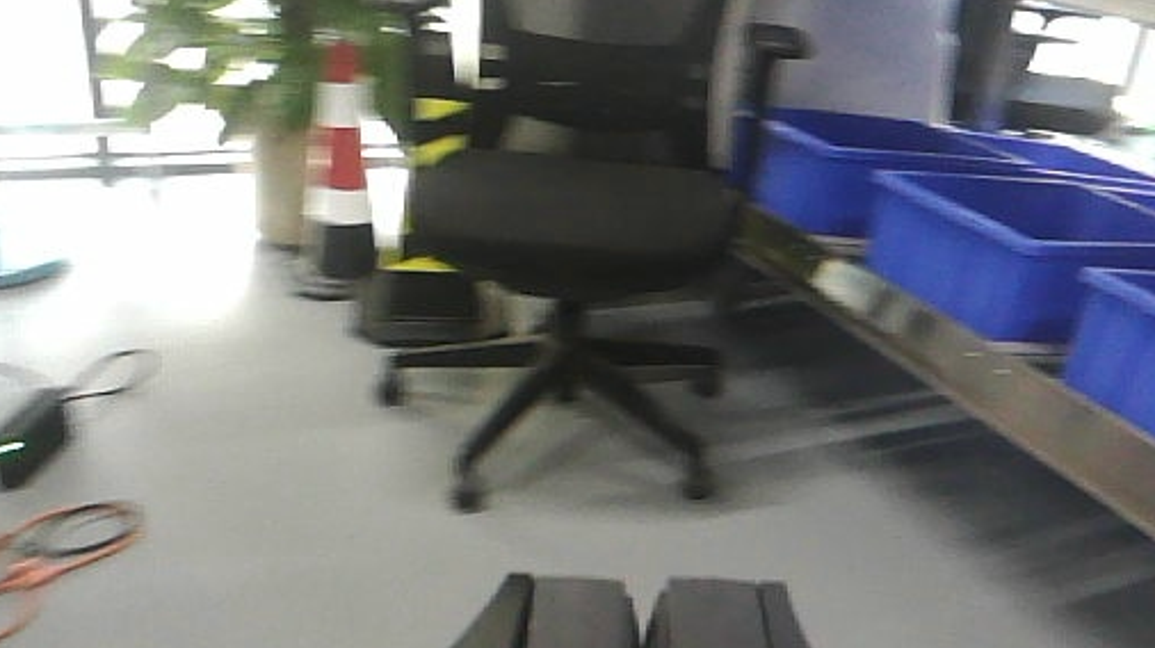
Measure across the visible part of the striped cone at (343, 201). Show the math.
Actual span ≈ 50.6 cm
Edge pixels: (335, 297), (357, 51)
Apparent span = √((357 - 335)² + (297 - 51)²) = 247 px
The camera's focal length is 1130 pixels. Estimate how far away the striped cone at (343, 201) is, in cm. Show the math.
Distance = focal length × actual span / apparent span = 1130 × 50.6 / 247 = 231.5 cm
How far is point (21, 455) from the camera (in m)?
1.659
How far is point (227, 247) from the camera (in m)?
2.598
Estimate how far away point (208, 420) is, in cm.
191.4
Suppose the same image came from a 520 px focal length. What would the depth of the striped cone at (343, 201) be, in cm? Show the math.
Distance = focal length × actual span / apparent span = 520 × 50.6 / 247 = 106.5 cm
